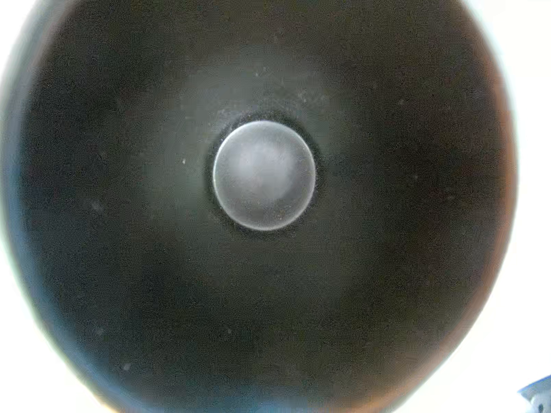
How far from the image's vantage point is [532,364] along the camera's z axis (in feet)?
0.764

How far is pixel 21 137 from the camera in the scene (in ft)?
0.159

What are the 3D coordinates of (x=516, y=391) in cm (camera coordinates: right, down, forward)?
(24.4, 17.5, 23.6)

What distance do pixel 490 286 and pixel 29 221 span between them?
0.357 ft

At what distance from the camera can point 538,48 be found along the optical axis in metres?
0.202

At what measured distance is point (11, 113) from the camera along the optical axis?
4.6cm

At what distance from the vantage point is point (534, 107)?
20.7 cm

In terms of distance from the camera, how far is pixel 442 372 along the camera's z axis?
21.7 centimetres

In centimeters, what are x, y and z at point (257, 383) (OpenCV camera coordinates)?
(-0.5, 4.6, 6.5)

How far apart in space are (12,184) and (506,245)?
0.114 meters

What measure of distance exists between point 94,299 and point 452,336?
0.090 meters

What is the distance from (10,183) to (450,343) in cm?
10.2

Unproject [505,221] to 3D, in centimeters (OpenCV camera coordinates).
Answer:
(5.9, 0.4, 5.9)

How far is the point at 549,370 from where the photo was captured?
23.6cm

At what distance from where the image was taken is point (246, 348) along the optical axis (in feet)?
0.253

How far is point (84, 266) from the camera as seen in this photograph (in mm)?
62
